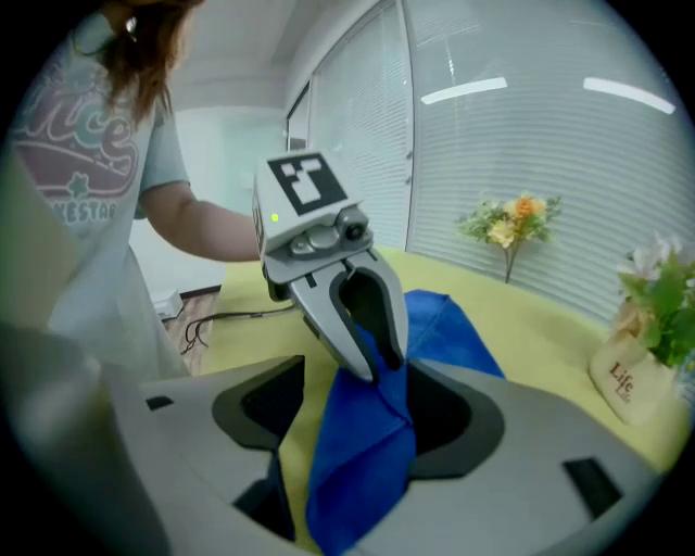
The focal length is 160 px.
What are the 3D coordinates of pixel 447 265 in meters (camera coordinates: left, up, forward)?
(-0.279, 0.035, 0.437)

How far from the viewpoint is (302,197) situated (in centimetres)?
11.1

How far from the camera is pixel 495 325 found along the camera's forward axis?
18.4cm

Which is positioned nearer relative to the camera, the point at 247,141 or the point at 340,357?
the point at 340,357

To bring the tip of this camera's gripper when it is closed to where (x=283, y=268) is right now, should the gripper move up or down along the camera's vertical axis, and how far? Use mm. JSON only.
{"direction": "up", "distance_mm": 60}

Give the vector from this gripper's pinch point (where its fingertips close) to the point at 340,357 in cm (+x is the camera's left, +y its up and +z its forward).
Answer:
(0.2, -0.5, 0.4)

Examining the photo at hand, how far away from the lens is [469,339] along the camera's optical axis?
0.157 metres

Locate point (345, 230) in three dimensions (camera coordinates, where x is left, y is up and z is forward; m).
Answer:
(0.005, 0.039, 0.131)

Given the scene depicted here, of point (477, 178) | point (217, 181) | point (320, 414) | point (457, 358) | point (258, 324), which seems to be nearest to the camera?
point (320, 414)

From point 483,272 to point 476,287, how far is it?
15.5 cm

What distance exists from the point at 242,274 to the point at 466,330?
1.473 ft

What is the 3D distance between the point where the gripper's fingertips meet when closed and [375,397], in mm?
47

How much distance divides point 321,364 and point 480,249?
498 mm

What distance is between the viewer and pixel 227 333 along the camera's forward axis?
17.0 cm

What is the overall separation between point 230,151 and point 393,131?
213.2cm

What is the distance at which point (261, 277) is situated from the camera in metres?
0.336

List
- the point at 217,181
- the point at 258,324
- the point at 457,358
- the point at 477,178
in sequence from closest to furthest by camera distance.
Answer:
the point at 457,358, the point at 258,324, the point at 477,178, the point at 217,181

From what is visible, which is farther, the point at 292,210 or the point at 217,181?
the point at 217,181

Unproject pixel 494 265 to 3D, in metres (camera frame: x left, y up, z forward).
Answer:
(-0.395, 0.034, 0.369)

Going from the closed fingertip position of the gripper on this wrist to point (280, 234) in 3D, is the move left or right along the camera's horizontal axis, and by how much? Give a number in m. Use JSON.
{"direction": "left", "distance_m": 0.042}

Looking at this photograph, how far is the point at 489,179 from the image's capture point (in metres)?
0.324

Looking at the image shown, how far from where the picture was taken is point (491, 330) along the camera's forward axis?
17.5 cm

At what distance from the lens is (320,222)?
12.1cm

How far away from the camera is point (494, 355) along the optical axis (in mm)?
137

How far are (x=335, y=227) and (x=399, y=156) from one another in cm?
62.1

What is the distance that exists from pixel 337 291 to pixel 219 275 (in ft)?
7.986

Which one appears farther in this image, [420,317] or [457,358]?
[420,317]
